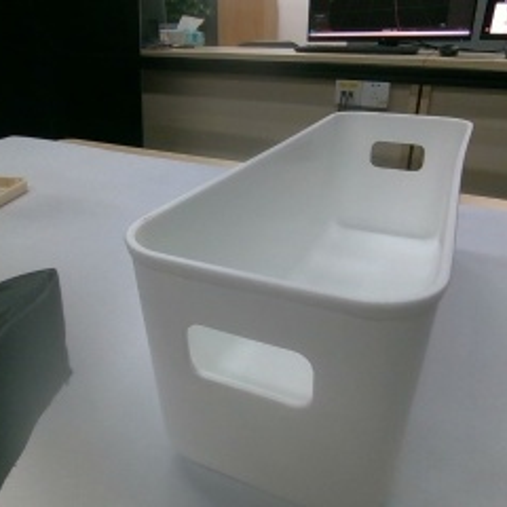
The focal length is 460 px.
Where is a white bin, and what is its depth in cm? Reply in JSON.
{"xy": [292, 260], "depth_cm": 31.5}
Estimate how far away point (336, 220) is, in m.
0.386
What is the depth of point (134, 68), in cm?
140.1
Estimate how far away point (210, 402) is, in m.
0.157
